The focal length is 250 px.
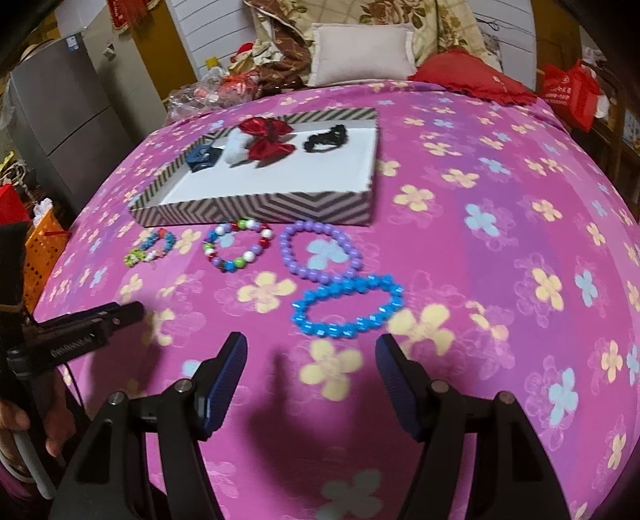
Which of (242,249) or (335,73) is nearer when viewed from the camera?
(242,249)

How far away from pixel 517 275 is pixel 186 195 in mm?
414

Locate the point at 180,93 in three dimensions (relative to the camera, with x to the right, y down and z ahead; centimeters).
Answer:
(-54.6, -76.3, 72.1)

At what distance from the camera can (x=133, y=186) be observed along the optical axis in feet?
1.511

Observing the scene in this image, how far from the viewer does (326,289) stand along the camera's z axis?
0.171m

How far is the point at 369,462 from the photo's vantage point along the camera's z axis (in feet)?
0.339

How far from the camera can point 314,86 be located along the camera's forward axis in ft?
2.384

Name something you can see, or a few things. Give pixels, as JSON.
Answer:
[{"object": "round-bead mixed bracelet", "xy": [237, 248]}, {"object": "red cushion", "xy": [468, 72]}, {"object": "pale pillow", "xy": [362, 52]}]

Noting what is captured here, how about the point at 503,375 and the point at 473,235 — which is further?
the point at 473,235

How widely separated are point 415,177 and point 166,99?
1635mm

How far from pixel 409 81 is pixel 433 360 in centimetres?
64.5

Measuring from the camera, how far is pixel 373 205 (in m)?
0.219

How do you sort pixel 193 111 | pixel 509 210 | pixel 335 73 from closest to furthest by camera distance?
pixel 509 210 < pixel 335 73 < pixel 193 111

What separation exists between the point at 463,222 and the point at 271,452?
0.761ft

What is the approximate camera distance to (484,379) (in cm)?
11.1

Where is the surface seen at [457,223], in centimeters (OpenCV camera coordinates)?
(13.2, -4.5, 18.5)

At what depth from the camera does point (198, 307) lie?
0.639 feet

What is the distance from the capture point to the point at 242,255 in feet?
0.715
